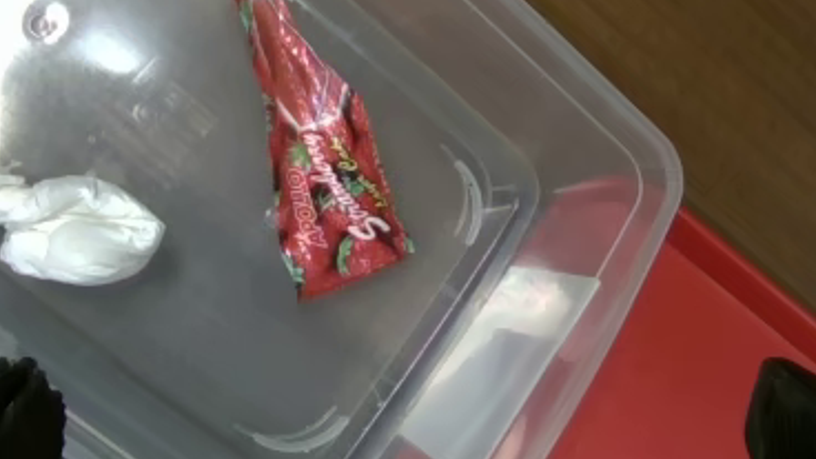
The crumpled white tissue at (58, 222), relative to the gripper: left side or right side?
1) left 2) right
=> 1)
Estimate how much forward motion is left before the fingertips draw level with the crumpled white tissue at (58, 222).
1) 1 inch 2) 5 inches 3) 2 inches 4) 3 inches
=> 2)
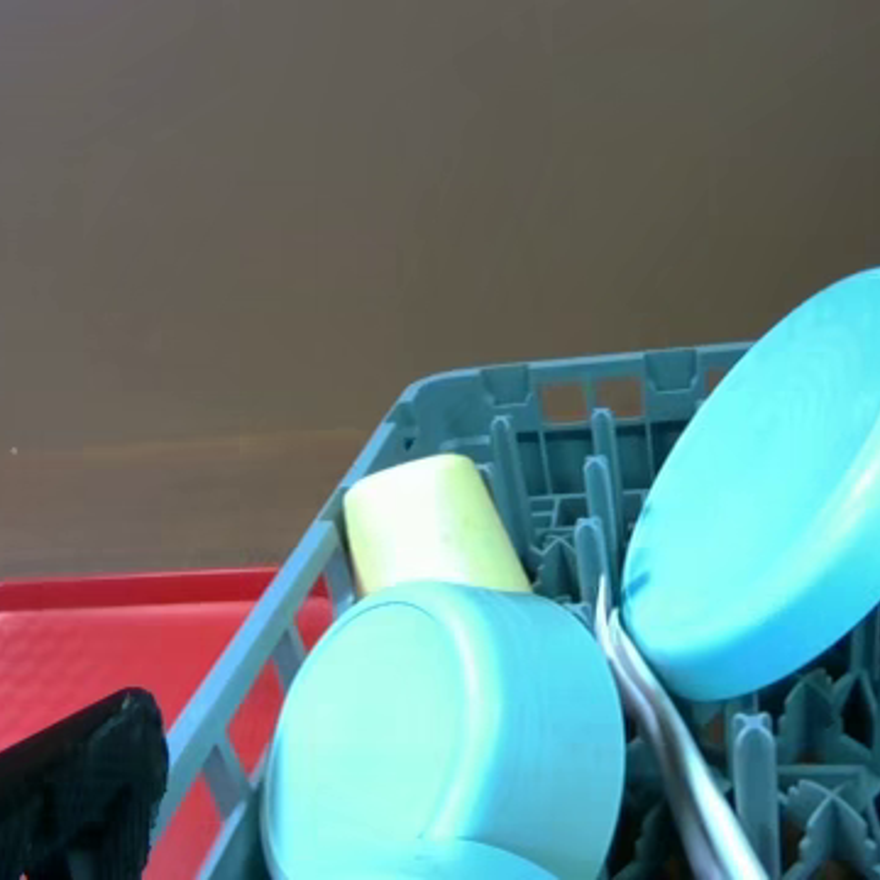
The bowl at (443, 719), relative to the gripper: left side or right side?
1) right 2) left
=> 2)
Estimate how much forward motion is left before the fingertips draw level with the bowl.
1) 2 inches 2) 3 inches
=> 2)
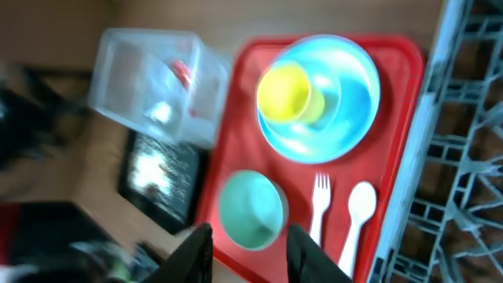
Estimate how much forward motion is left before the fingertips draw level with the green bowl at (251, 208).
1) 20 inches 2) 11 inches
=> 2)
